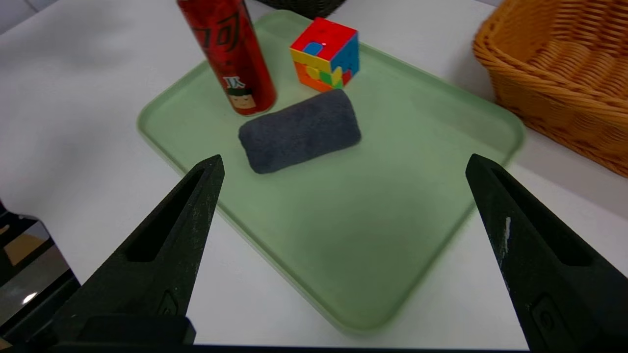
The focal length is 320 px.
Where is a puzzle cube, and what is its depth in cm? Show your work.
Pixel: (326, 48)
Edge pixels: (313, 87), (337, 23)
Apparent size = √((337 − 313)² + (87 − 23)²) = 68 px
True size ≈ 7.4 cm
Depth = focal length × true size ÷ apparent size = 320 × 7.4 ÷ 68 = 34.8 cm
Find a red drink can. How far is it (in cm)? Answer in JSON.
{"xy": [219, 20], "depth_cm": 27.4}
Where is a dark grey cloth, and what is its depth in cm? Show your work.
Pixel: (308, 130)
Edge pixels: (245, 150), (354, 113)
Apparent size = √((354 − 245)² + (150 − 113)²) = 115 px
True size ≈ 11.2 cm
Depth = focal length × true size ÷ apparent size = 320 × 11.2 ÷ 115 = 31.2 cm
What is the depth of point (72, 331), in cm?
5.7
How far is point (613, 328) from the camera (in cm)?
5.9
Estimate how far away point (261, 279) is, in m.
0.29
